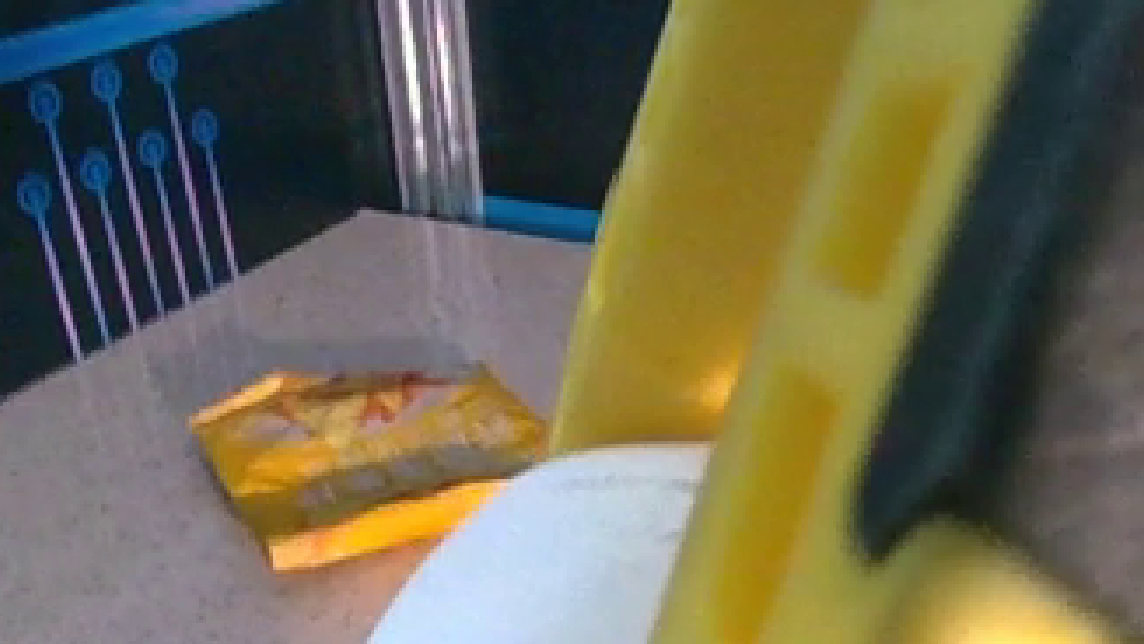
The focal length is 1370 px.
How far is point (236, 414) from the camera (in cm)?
56.3
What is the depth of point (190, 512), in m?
0.541
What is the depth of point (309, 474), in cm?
53.4
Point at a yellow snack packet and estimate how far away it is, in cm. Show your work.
Position in the image: (358, 463)
Edges: (227, 486), (529, 412)
Size in pixels = √((529 − 227)² + (486 − 412)²) = 311 px
Actual size ≈ 12.3 cm
Depth = focal length × actual size ÷ size in pixels = 1370 × 12.3 ÷ 311 = 54.2 cm
